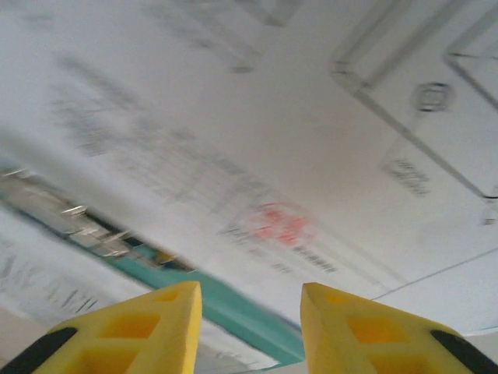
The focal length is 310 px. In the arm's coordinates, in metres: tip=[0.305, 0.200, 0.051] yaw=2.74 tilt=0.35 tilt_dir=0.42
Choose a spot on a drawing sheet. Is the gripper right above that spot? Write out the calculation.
Drawing sheet: pixel (289, 143)
Going straight down, the gripper lands at: (274, 214)
Error right in the image ≈ 0.004 m
Error up in the image ≈ 0.034 m
Image right, in the arm's axes = (cos(yaw), sin(yaw)) = (cos(2.74), sin(2.74)) = (-0.920, 0.391)
Image up, in the arm's axes = (-sin(yaw), cos(yaw)) = (-0.391, -0.920)
Move = error right × image right + error up × image up = 0.004 × (-0.920, 0.391) + 0.034 × (-0.391, -0.920) = (-0.017, -0.030) m
Target = tip + move = (0.305, 0.200) + (-0.017, -0.030) = (0.288, 0.170) m
Length of the move = √((-0.017)² + (-0.030)²) = 0.034 m
Lined up (within 0.02 m)? 0.034 ≥ 0.02, so no
